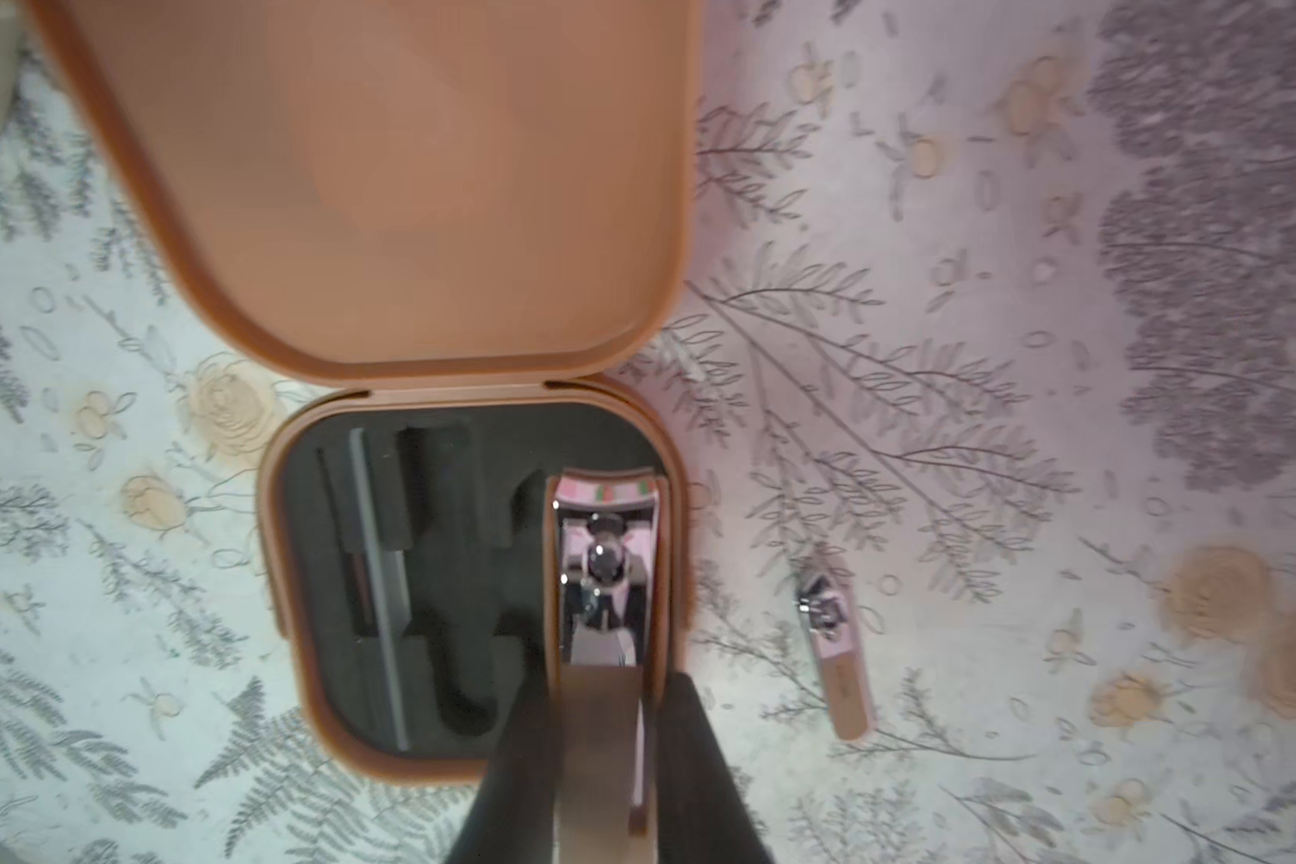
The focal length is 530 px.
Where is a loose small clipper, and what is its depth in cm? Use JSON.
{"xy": [834, 651], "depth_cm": 14.7}
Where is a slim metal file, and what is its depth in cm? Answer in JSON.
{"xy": [383, 585], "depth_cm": 14.1}
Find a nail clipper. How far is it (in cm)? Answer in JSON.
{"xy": [603, 585], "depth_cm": 8.5}
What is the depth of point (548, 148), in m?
0.104
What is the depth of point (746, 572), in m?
0.154
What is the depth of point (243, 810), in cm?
17.9
